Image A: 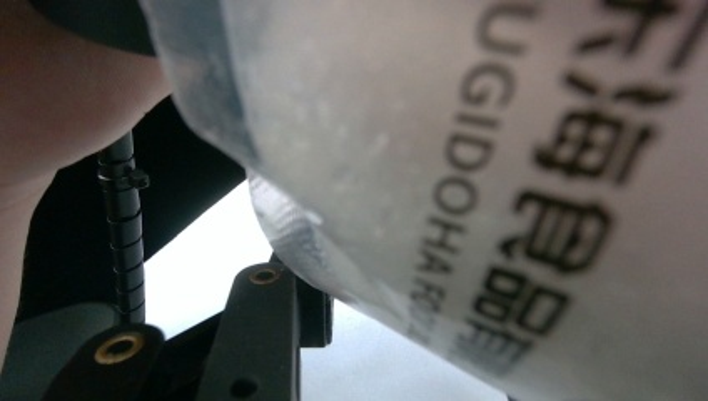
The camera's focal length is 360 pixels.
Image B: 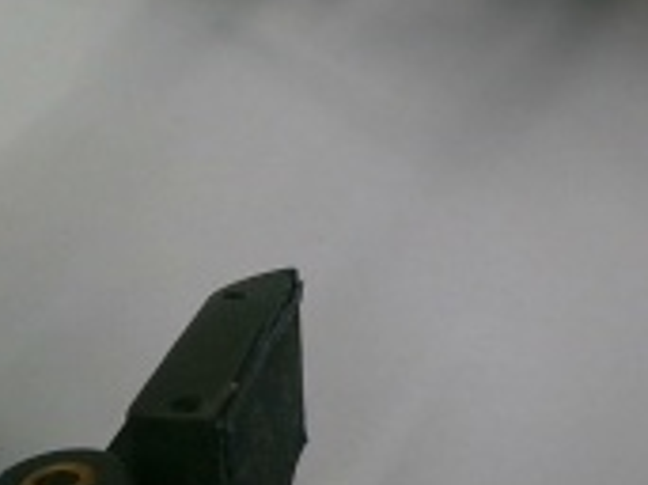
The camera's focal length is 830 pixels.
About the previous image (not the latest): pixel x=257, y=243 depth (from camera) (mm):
322
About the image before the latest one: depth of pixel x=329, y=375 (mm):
220
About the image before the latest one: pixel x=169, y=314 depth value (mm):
308
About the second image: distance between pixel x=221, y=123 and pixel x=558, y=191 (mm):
90
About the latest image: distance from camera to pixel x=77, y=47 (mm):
229
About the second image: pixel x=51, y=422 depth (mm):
173
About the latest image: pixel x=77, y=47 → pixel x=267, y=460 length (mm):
171
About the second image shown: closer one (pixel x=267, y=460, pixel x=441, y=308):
pixel x=267, y=460
